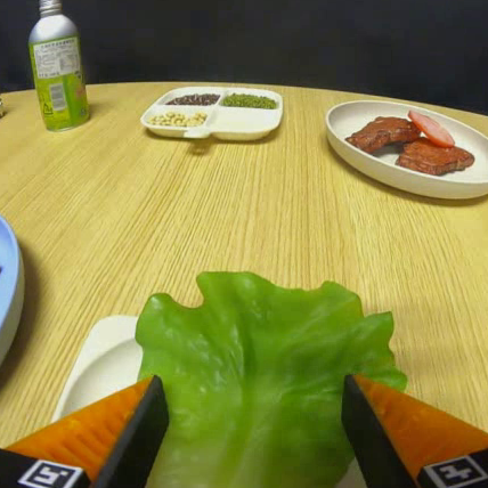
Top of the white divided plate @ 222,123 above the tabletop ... 0.019 metres
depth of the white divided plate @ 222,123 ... 0.394 metres
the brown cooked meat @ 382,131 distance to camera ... 0.357 metres
